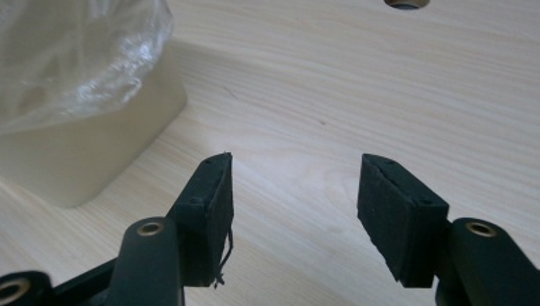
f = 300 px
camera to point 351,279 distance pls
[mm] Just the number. 164
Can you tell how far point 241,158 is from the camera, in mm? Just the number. 223
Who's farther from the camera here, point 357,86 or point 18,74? point 357,86
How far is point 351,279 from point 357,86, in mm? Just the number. 162
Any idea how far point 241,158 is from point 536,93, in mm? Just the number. 238
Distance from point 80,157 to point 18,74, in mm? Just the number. 64
